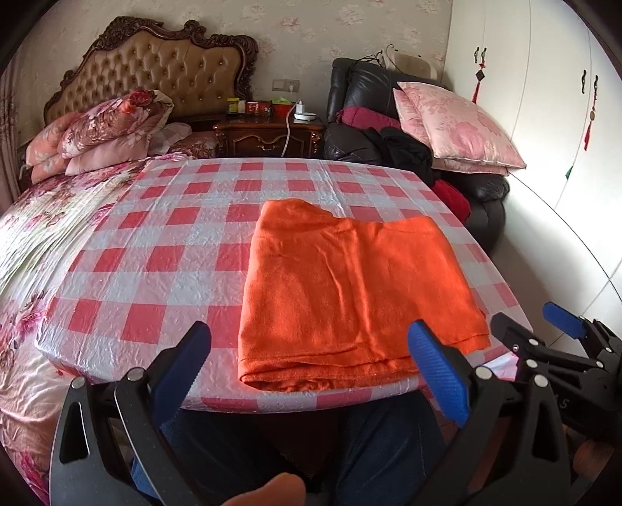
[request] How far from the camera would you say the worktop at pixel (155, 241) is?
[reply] 33.2 centimetres
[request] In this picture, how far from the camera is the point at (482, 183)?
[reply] 86.0 centimetres
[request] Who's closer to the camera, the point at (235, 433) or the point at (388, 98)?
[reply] the point at (235, 433)
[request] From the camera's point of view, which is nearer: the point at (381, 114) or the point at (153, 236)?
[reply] the point at (153, 236)
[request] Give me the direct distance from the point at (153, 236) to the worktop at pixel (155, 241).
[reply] 1.7 centimetres
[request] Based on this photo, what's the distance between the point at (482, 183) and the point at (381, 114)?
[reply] 59.7 centimetres
